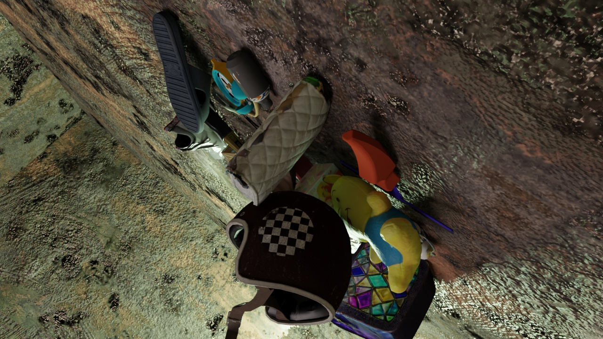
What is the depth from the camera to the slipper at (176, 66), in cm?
89.9
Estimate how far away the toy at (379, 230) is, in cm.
75.3
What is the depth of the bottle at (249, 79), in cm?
75.1
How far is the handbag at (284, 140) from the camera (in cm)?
66.9
